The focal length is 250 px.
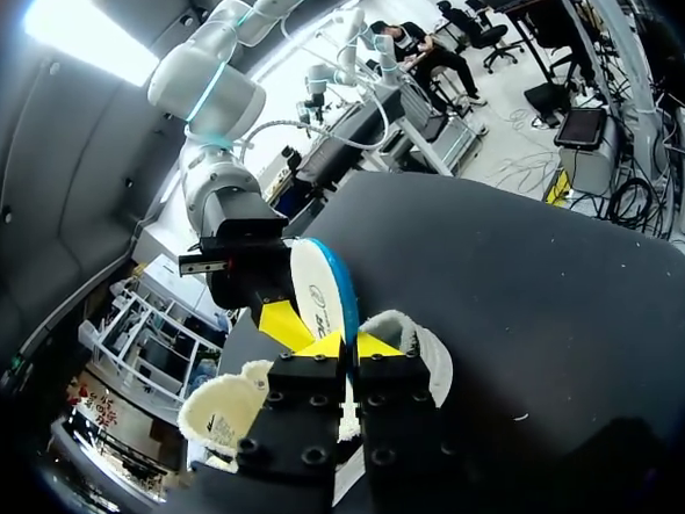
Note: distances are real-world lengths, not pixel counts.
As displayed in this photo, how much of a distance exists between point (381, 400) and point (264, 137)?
4.581 meters

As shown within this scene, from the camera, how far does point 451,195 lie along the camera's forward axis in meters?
0.250

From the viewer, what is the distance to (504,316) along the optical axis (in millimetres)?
133

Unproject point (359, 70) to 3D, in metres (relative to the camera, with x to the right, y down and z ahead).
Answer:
(0.121, -1.465, 1.517)

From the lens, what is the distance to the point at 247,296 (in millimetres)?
173

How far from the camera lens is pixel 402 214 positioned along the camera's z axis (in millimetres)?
312

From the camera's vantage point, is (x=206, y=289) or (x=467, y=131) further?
(x=206, y=289)

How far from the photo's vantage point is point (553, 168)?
87.6 cm

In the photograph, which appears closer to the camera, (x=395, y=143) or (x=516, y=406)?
(x=516, y=406)

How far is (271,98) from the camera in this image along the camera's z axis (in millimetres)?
3716

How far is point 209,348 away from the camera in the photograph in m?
3.055

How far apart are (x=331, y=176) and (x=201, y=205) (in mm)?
1070

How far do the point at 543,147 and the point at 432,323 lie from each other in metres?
1.539

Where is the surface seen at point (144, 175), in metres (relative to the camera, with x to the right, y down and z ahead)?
(-3.584, -1.381, 3.158)

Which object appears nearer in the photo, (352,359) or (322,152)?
(352,359)

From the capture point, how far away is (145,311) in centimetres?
252.9

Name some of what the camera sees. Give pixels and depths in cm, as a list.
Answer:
- insole (322, 301): 12.4 cm

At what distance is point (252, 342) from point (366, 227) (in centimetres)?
35.2
